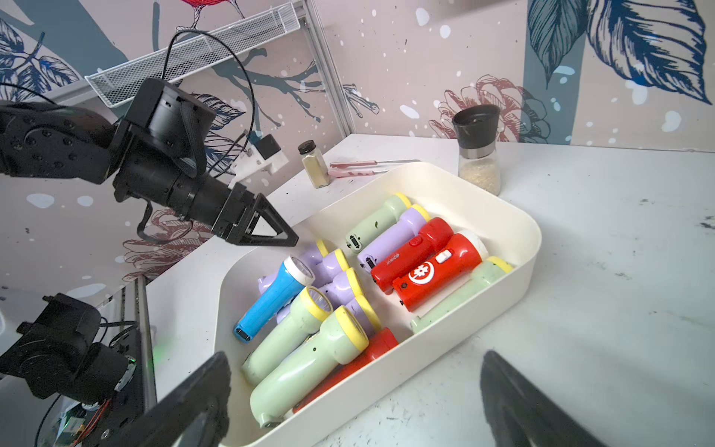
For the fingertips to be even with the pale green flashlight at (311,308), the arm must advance 14.5 centimeters.
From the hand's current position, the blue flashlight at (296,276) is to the left.
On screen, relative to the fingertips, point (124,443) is lower.
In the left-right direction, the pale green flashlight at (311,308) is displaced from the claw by 5.0 centimeters to the left.
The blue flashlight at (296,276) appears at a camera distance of 32.5 centimeters.
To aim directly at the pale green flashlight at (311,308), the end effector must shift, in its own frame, down.
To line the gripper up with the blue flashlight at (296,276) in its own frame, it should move 7.8 centimeters to the left and 11.7 centimeters down.
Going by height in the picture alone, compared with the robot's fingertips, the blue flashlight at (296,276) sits higher.
